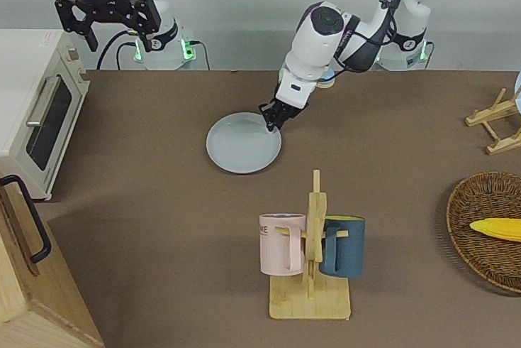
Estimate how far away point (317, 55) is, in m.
0.862
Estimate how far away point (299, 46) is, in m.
0.868
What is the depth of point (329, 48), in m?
0.856
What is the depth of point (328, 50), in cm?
85.9
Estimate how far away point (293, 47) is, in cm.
88.9
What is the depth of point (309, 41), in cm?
84.6
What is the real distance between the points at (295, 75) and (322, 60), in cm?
7.2
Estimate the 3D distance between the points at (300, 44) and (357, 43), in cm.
13.2
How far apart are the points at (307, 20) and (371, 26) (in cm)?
15.4
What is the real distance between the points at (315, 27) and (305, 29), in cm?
2.3
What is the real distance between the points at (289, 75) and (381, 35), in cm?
21.0
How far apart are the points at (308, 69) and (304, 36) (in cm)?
7.3
